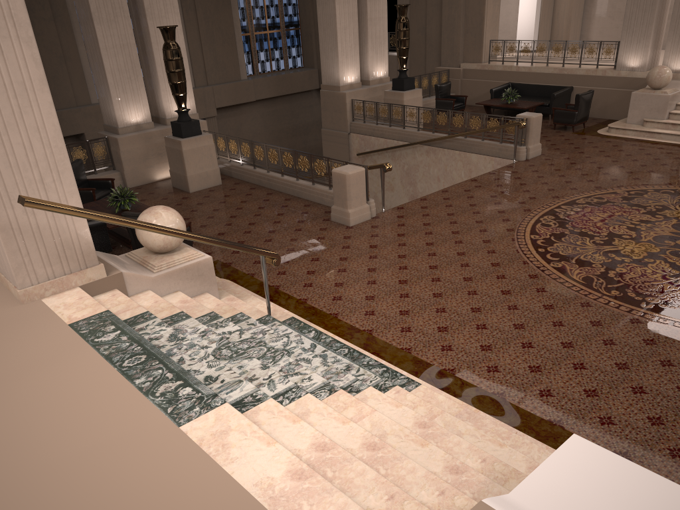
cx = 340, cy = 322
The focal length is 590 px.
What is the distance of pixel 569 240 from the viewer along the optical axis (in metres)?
7.99

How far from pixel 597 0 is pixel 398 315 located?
1811cm

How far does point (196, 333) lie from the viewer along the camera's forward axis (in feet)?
16.1

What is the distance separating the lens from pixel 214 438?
331 centimetres

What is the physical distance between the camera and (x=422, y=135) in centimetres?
1321

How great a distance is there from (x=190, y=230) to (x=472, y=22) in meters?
12.6

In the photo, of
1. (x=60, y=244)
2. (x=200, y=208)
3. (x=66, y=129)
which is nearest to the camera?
(x=60, y=244)

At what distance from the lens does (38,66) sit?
4489 mm

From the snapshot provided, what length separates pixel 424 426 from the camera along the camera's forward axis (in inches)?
161

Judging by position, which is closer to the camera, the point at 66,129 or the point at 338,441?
the point at 338,441

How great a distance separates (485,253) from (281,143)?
1634 cm

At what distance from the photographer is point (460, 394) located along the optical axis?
512 centimetres

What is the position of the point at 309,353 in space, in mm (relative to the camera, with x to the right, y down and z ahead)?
(-258, 269, 4998)

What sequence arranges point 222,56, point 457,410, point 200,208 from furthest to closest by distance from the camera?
point 222,56 > point 200,208 > point 457,410

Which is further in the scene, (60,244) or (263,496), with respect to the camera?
(60,244)

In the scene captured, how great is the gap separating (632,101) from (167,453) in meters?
13.5

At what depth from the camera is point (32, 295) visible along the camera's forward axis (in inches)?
197

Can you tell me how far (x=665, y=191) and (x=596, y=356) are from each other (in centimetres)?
551

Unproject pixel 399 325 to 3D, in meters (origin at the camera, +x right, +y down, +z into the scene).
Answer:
(0.63, 0.03, 6.23)

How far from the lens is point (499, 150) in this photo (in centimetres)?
1186

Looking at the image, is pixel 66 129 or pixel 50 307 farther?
pixel 66 129

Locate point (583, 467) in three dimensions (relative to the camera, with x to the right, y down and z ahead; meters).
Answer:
(1.31, 0.79, 3.15)

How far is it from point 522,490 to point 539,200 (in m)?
7.40
